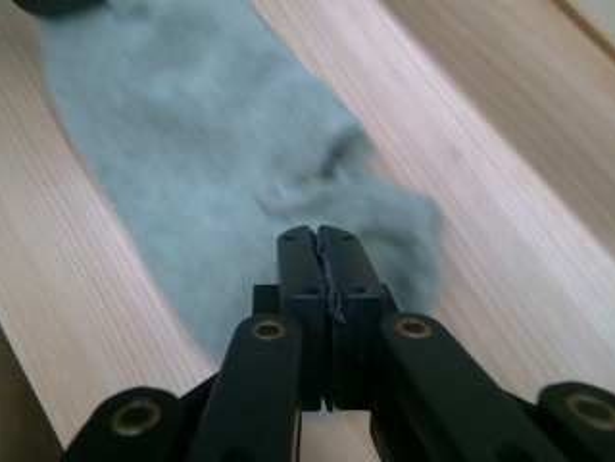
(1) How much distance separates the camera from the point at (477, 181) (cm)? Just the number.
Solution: 13.8
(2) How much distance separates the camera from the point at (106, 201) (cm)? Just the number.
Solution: 14.3
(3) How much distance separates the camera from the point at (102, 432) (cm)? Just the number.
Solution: 4.6
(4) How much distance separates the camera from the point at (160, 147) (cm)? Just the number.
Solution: 14.6
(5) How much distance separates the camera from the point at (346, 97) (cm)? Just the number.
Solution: 14.5
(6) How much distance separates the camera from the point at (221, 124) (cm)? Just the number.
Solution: 14.6
